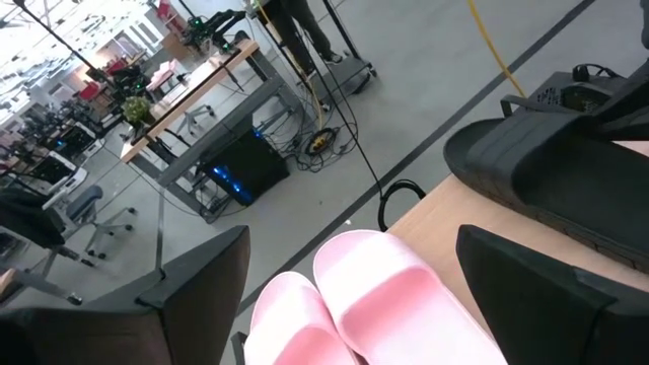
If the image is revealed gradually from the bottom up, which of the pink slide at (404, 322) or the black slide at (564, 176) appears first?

the pink slide

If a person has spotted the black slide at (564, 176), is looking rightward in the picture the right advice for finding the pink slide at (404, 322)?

no

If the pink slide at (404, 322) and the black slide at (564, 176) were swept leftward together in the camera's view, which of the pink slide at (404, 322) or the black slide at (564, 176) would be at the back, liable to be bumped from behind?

the black slide

